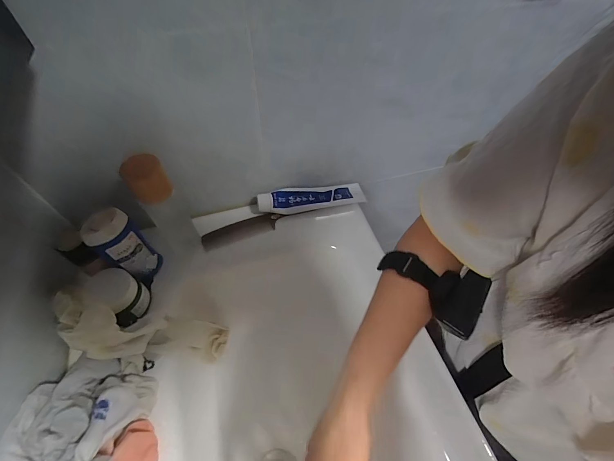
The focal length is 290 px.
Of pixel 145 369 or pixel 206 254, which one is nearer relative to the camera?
pixel 145 369

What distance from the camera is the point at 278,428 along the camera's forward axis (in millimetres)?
445

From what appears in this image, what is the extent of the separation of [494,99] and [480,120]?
0.127 ft

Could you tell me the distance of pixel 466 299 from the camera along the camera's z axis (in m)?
0.282

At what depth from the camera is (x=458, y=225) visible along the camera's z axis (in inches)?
10.64

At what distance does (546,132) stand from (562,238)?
2.90 inches

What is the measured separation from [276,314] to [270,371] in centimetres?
9.4

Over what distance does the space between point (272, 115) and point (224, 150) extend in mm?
95

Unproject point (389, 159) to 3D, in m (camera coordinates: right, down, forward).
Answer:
(0.159, -0.137, 0.551)

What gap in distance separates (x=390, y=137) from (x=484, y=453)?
466 mm

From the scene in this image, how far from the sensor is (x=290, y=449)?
1.409ft

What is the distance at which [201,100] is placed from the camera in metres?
0.370

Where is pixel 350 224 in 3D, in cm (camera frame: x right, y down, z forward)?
(7.6, -1.1, 50.8)

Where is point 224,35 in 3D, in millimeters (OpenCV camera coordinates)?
(-88, -207, 305)

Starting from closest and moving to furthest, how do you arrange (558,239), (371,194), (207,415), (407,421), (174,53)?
(558,239), (174,53), (407,421), (207,415), (371,194)

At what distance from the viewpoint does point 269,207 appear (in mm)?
493

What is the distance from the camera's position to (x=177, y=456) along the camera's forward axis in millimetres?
334

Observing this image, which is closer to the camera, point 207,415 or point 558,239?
point 558,239

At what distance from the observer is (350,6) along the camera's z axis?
29.0cm

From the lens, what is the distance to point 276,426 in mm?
447

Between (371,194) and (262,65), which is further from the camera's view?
(371,194)

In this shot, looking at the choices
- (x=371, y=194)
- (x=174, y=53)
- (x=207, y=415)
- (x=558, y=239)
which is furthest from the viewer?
(x=371, y=194)

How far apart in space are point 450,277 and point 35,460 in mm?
417
